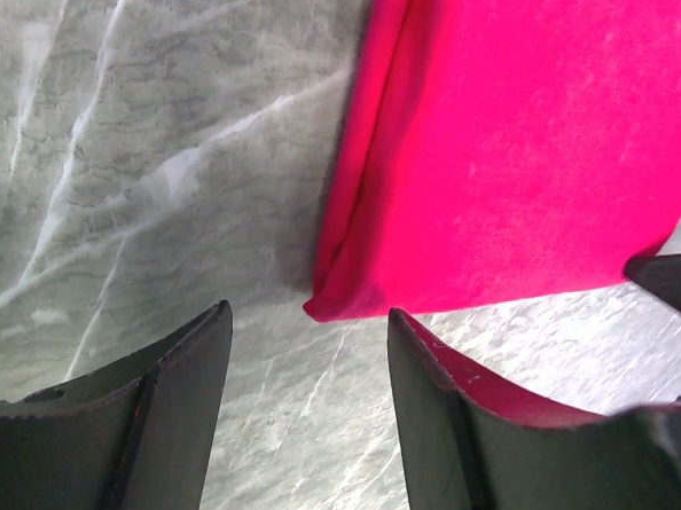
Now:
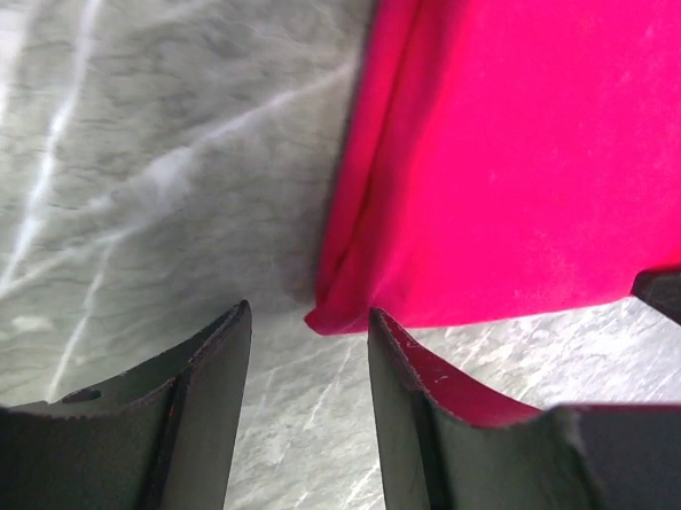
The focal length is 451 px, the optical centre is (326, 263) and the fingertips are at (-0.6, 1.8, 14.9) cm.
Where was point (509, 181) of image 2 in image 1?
[488, 175]
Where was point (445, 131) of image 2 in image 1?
[430, 130]
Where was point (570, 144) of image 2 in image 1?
[543, 140]
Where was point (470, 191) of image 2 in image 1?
[453, 186]
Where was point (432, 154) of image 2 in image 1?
[420, 151]
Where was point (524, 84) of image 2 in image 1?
[499, 87]
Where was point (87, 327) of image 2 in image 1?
[100, 319]
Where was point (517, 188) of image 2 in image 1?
[495, 183]
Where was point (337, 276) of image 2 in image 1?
[333, 268]
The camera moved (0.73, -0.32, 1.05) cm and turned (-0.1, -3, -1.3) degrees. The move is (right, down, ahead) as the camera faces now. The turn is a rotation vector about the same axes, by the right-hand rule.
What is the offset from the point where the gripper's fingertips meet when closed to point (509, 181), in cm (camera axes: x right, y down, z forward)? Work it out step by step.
Match in image 1: (488, 175)
Lens distortion: small
Corrected for the turn = (488, 175) rotated by (0.1, 3, 1.3) degrees = (517, 176)
Parallax in x = 517 − 509 = 8 px, too small to triangulate
Depth ≈ 16.9 cm
Right of the camera = (x − centre x) × depth / focal length = (509 − 326) × 16.9 / 451 = 6.9 cm
Down from the camera = (y − centre y) × depth / focal length = (181 − 263) × 16.9 / 451 = -3.1 cm
Offset = (right, down, depth) − fingertips = (6.9, -3.1, 16.9) − (-0.6, 1.8, 14.9) = (7.5, -4.9, 2.0) cm
If I closed now, would that point be between the fingertips? no
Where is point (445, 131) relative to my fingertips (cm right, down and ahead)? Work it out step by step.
Match in image 1: (430, 130)
Lens distortion: small
Corrected for the turn = (430, 130) rotated by (0.1, 3, 1.3) degrees = (458, 130)
Parallax in x = 458 − 445 = 13 px
Pixels from centre = 458 − 326 = 132 px
Depth = (focal length × move right − pixels from centre × move ahead) / parallax = (451 × 0.73 − 132 × 1.05) / 13 = (329.23 − 138.6) / 13 = 190.63 / 13 = 14.7 cm
Right of the camera = (x − centre x) × depth / focal length = (445 − 326) × 14.7 / 451 = 3.9 cm
Down from the camera = (y − centre y) × depth / focal length = (131 − 263) × 14.7 / 451 = -4.3 cm
Offset = (right, down, depth) − fingertips = (3.9, -4.3, 14.7) − (-0.6, 1.8, 14.9) = (4.5, -6.1, -0.2) cm
If I closed now, would that point be between the fingertips? no
